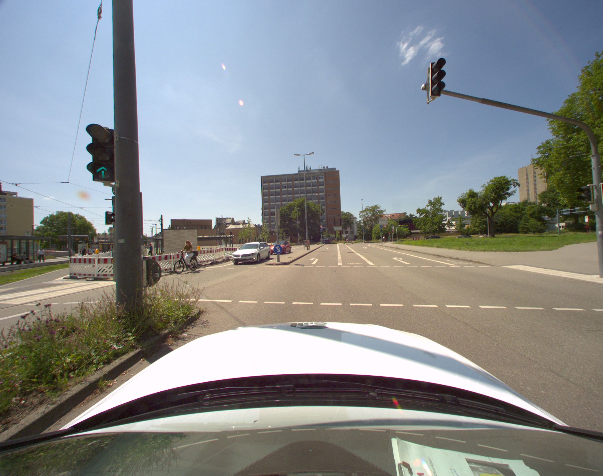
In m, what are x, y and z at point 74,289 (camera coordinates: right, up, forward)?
(-9.02, -2.01, 8.79)

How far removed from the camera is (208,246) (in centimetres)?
4777

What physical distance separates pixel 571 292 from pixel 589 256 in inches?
408

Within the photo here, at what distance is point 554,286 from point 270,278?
902 centimetres

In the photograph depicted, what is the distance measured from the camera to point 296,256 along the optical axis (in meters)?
19.0

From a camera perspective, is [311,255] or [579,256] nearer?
[579,256]

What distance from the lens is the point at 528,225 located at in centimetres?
7657

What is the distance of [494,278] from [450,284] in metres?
2.28

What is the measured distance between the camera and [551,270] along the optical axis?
9225 millimetres

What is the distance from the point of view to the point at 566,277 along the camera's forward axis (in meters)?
7.92

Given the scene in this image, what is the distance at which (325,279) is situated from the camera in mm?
8575

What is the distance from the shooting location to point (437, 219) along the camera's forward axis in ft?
257

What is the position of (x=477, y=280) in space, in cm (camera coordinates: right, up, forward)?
(596, -149, 783)

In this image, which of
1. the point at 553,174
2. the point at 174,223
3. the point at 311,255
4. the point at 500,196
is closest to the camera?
the point at 311,255

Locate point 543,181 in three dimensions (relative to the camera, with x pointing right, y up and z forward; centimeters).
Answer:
(2984, 683, 2834)

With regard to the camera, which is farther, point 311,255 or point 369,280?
point 311,255

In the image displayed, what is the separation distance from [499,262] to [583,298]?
7711 mm

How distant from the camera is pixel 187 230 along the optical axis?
20532 mm

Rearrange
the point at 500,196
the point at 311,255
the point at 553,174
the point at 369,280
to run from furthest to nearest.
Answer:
the point at 500,196 > the point at 553,174 > the point at 311,255 > the point at 369,280

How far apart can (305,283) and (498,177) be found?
47.4 metres

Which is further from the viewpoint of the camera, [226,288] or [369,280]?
[369,280]

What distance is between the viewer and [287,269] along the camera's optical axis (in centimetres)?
1172

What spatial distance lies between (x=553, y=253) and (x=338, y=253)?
15378 mm
